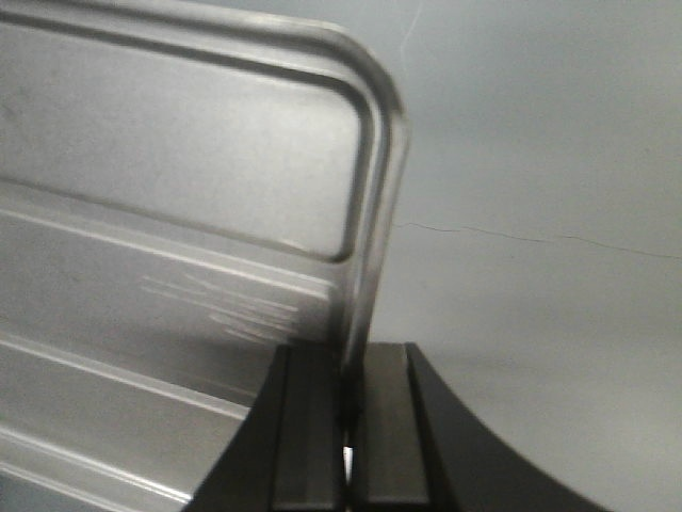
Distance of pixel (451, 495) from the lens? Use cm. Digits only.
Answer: 6.5
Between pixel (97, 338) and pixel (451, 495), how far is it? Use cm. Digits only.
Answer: 10.3
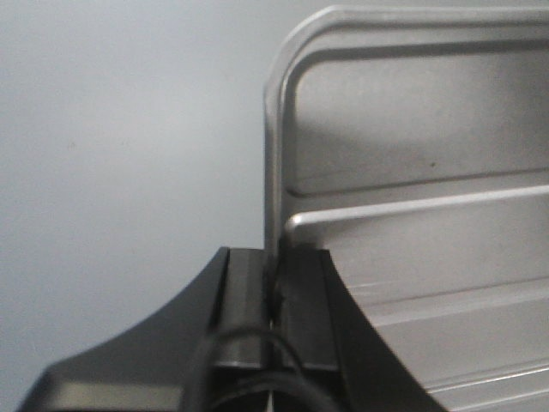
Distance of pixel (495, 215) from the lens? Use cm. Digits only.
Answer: 14.8
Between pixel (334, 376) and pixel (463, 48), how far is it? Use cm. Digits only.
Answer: 10.2
